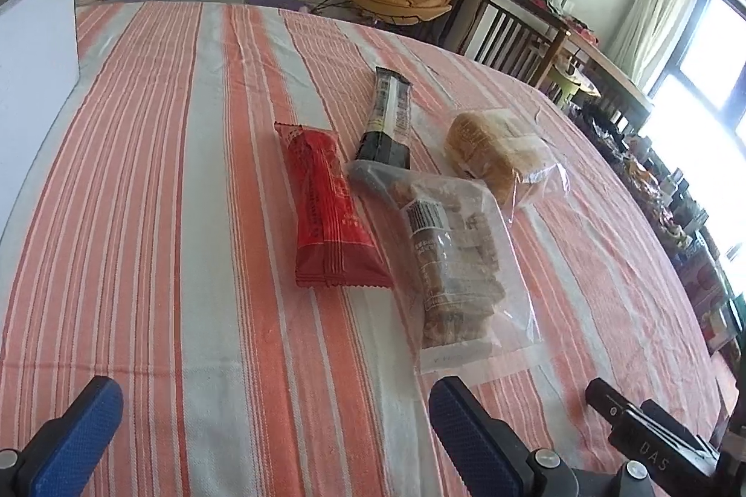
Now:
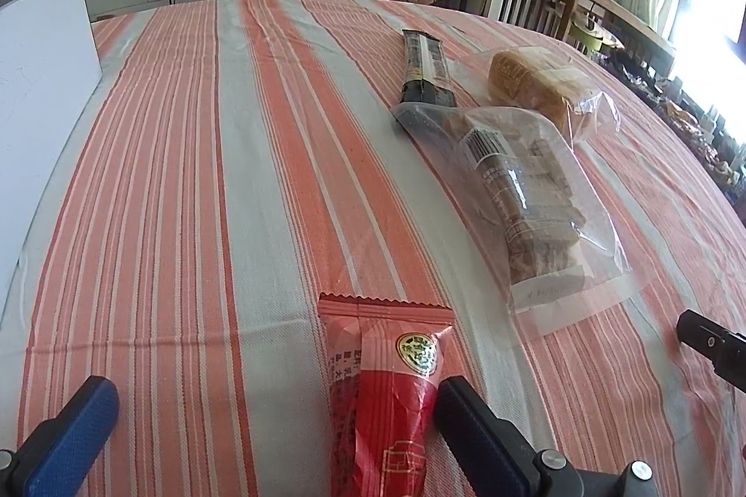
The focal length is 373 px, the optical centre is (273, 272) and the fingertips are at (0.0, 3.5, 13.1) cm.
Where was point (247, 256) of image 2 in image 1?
[195, 299]
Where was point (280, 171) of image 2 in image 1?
[233, 214]
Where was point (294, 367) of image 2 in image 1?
[226, 403]
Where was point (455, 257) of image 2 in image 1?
[376, 319]
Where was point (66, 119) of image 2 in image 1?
[40, 123]
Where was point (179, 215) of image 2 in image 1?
[139, 247]
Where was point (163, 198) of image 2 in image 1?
[125, 227]
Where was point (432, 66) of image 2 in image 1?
[396, 116]
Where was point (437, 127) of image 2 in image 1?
[383, 190]
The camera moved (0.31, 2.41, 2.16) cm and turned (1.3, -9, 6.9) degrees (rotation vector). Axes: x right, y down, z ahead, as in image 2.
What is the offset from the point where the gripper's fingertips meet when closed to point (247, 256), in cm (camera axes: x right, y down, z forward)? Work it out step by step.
In image 1: (195, 299)
Lens distortion: small
Without the rotation = (195, 299) rotated by (-1.3, 9, -6.9) degrees = (259, 312)
Disparity in y = 312 - 256 = 56 px
Pixels from centre = 312 - 272 = 40 px
Depth = (focal length * move down - pixels from centre * move ahead) / disparity = (373 * 2.41 - 40 * 2.16) / 56 = (898.93 - 86.4) / 56 = 812.53 / 56 = 14.5 cm
Right of the camera = (x - centre x) * depth / focal length = (247 - 273) * 14.5 / 373 = -1.0 cm
Down from the camera = (y - centre y) * depth / focal length = (256 - 272) * 14.5 / 373 = -0.6 cm
From the fingertips = (right, down, depth) - fingertips = (-1.0, -0.6, 14.5) - (0.0, 3.5, 13.1) = (-1.0, -4.1, 1.4) cm
Between the fingers? no
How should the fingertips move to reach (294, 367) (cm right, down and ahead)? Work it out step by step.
In image 1: (226, 403)
Lens distortion: too large to triangulate
Depth by eye: about 11.8 cm
Right of the camera = (x - centre x) * depth / focal length = (294 - 273) * 11.8 / 373 = 0.7 cm
Down from the camera = (y - centre y) * depth / focal length = (367 - 272) * 11.8 / 373 = 3.0 cm
From the fingertips = (right, down, depth) - fingertips = (0.7, 3.0, 11.8) - (0.0, 3.5, 13.1) = (0.7, -0.5, -1.3) cm
Between the fingers? yes
